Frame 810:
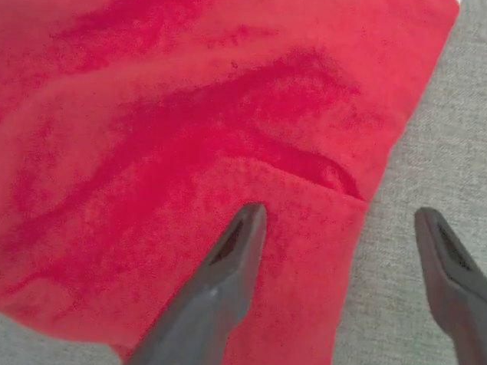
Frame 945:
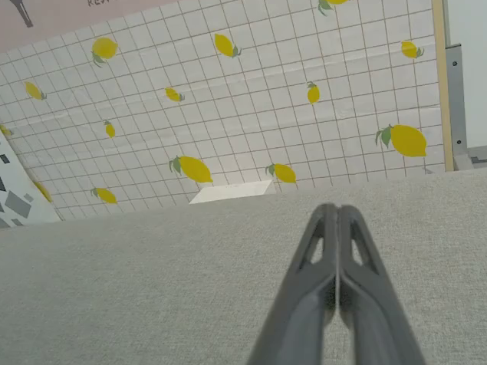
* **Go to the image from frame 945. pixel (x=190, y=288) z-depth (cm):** 34.4
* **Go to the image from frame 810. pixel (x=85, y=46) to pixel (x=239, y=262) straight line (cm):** 10.7
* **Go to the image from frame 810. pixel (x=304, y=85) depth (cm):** 12.4
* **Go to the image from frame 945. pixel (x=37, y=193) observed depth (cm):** 136.5
